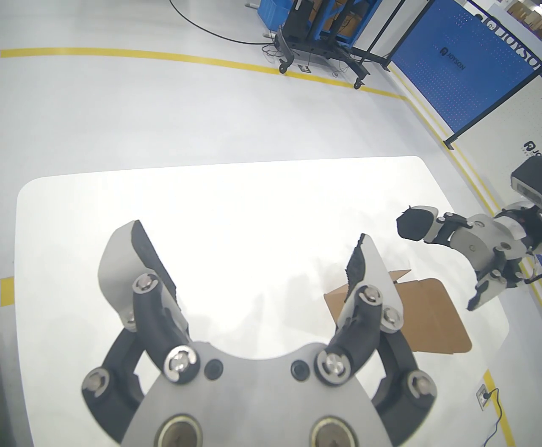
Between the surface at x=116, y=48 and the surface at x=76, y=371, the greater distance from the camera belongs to the surface at x=116, y=48.
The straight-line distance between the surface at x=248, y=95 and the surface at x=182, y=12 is 1.2 m.
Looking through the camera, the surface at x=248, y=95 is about 1.5 m away.
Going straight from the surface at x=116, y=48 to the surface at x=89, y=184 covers 1.7 m.
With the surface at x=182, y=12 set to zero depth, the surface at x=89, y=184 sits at -1.5 m.
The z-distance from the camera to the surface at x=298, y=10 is 1.6 m.
